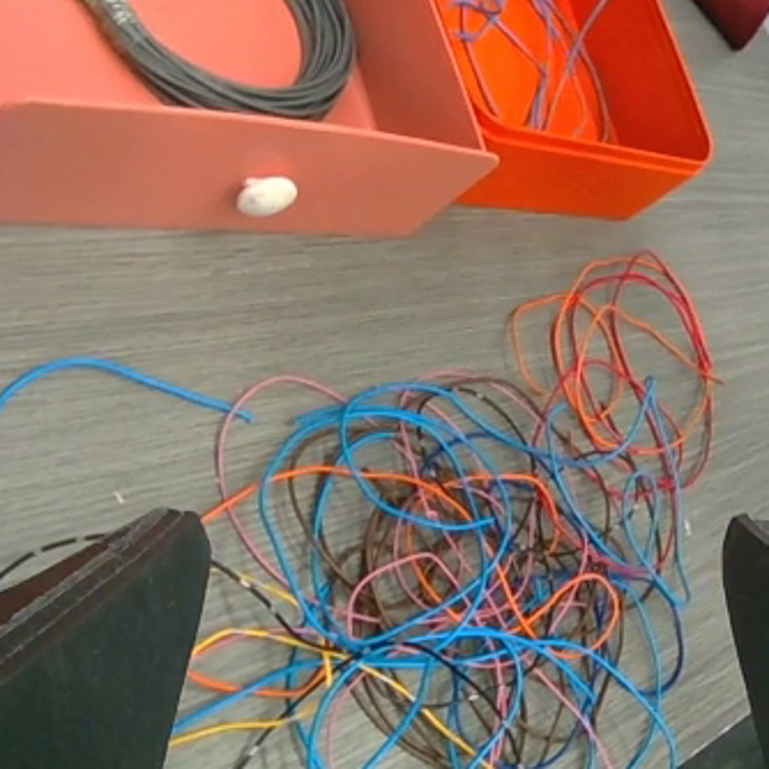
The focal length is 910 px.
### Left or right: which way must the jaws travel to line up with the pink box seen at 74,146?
left

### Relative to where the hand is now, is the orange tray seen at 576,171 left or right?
right

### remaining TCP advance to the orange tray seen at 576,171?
0.292 meters

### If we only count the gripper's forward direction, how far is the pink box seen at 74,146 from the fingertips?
0.152 meters

